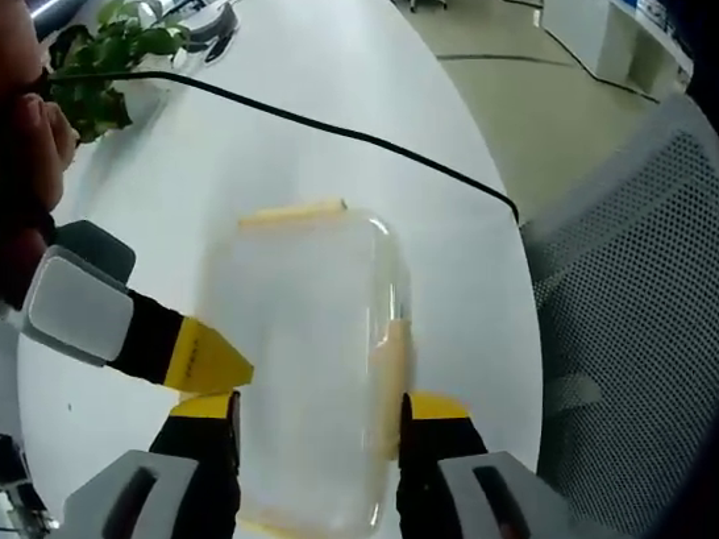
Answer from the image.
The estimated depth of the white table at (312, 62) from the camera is 0.31 meters.
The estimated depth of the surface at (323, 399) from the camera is 0.18 meters.
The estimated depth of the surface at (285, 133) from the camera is 0.27 meters.
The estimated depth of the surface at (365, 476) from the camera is 0.16 meters.
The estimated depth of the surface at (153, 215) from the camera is 0.28 meters.
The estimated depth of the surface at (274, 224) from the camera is 0.23 meters.
